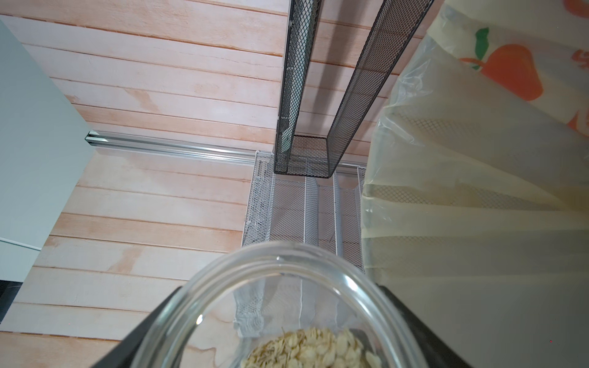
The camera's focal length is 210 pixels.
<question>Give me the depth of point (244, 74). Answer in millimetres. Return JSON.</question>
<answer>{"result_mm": 449}</answer>
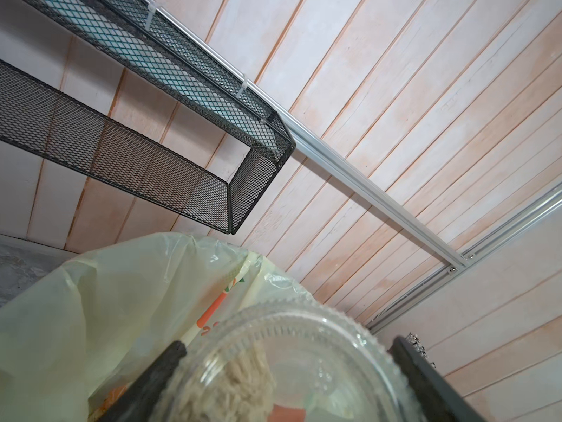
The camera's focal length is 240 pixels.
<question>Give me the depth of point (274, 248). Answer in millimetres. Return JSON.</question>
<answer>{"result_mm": 534}</answer>
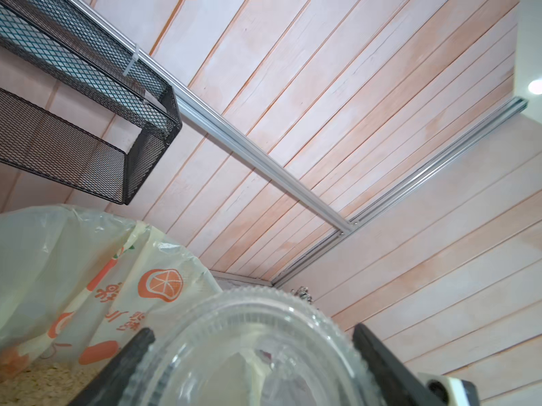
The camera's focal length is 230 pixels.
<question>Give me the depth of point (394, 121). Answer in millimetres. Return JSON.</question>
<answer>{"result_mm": 608}</answer>
